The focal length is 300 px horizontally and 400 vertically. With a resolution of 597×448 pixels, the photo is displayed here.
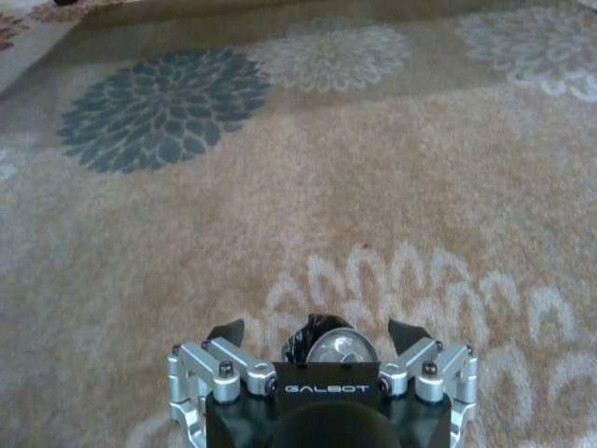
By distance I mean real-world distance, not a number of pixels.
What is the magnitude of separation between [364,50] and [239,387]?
1.939ft

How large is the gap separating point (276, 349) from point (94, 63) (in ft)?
2.28

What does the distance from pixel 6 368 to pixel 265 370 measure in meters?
0.29

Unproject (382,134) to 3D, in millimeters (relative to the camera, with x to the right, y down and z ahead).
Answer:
(112, -98, 428)

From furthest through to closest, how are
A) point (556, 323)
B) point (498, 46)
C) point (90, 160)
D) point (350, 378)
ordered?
point (498, 46), point (90, 160), point (556, 323), point (350, 378)

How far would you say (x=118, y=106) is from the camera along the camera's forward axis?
53.5cm

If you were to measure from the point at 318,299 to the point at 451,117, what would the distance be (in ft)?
1.01

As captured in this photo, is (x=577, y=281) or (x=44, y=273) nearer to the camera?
(x=577, y=281)

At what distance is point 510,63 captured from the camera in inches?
20.69

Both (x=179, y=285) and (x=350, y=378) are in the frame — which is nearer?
(x=350, y=378)

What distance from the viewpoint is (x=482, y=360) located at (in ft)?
0.79

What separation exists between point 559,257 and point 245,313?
0.991ft

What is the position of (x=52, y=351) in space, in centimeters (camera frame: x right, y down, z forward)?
(-22.7, 8.4, 26.9)

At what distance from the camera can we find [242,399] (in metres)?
0.12

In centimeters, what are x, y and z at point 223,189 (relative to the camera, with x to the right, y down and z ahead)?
(-10.3, -3.7, 38.4)

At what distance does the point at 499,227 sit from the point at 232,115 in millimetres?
390

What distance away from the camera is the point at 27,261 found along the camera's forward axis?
0.34 metres

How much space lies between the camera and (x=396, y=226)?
32.7 cm

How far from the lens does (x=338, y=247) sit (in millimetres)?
316

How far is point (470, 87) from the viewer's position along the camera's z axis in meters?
0.49

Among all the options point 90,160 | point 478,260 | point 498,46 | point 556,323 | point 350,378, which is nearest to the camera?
point 350,378

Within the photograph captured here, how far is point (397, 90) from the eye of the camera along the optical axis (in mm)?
498
